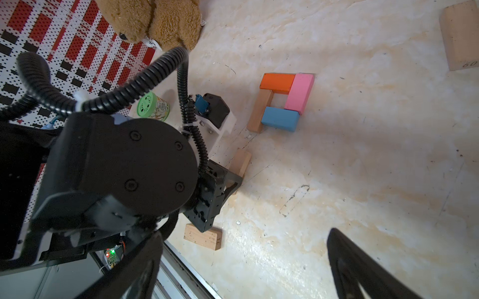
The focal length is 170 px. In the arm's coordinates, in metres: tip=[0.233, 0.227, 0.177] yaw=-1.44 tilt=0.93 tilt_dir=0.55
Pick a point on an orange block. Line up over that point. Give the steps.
Orange block: at (278, 83)
Going straight down, the gripper lands at: (300, 226)
Gap right in the image ≈ -0.010 m
Gap up in the image ≈ 0.216 m
Image right, in the arm's axes = (cos(yaw), sin(yaw)) = (cos(-1.44), sin(-1.44)) = (0.130, -0.991)
Image up, in the arm's axes = (-sin(yaw), cos(yaw)) = (0.991, 0.130)
Move = gap right * image right + gap up * image up = -0.010 * (0.130, -0.991) + 0.216 * (0.991, 0.130) = (0.213, 0.038) m
New position = tip + move = (0.233, 0.227) + (0.213, 0.038) = (0.446, 0.265) m
Length of the move = sqrt(0.213^2 + 0.038^2) = 0.216 m
Lined up to begin with (within 0.02 m)? 0.216 >= 0.02, so no
